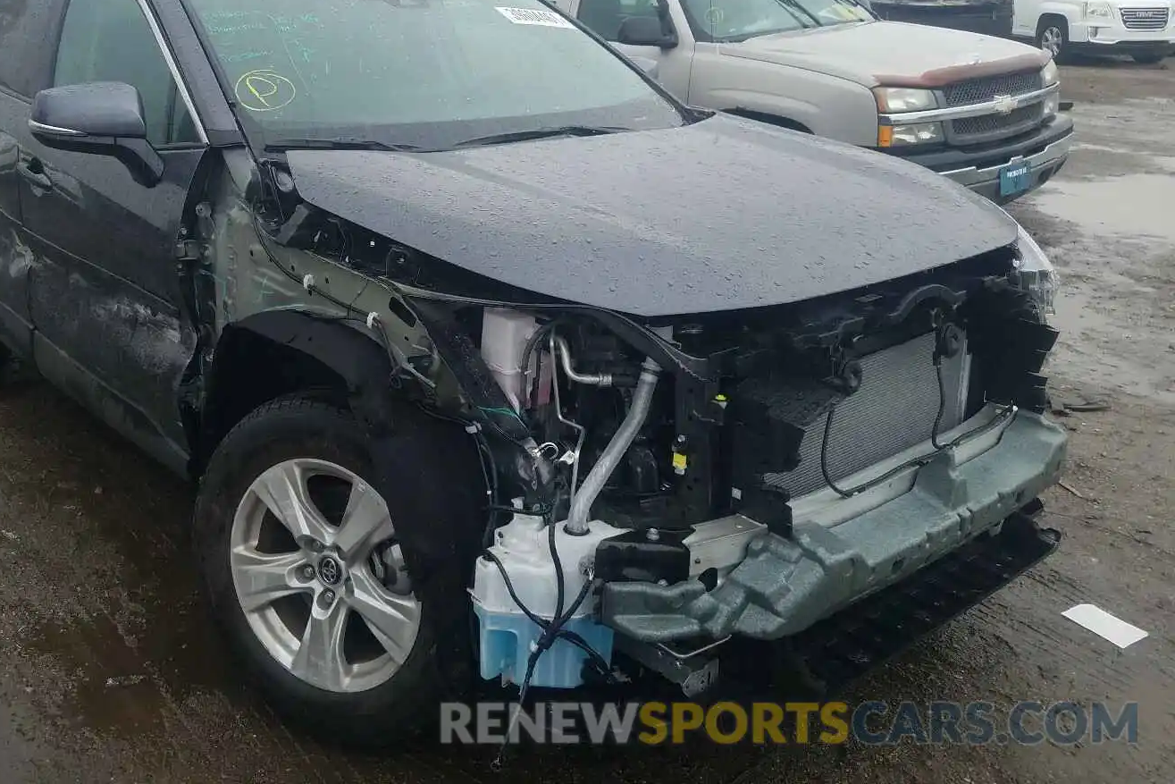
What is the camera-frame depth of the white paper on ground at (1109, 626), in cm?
331.1
